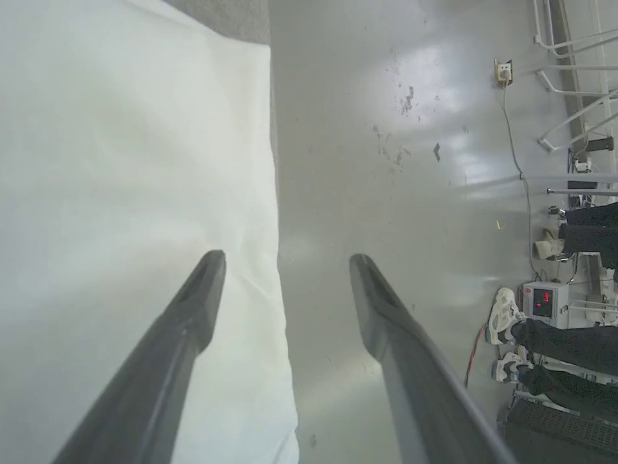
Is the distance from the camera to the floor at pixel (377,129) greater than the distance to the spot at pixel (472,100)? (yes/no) No
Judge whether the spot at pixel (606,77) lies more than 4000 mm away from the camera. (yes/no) No
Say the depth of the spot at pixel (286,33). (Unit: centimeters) Somewhere near 56.9 cm.
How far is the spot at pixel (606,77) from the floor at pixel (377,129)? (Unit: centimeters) That's roughly 252.5 cm.
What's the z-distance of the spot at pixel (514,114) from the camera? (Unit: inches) I'd estimate 61.1 in.
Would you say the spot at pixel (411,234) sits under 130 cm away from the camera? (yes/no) Yes
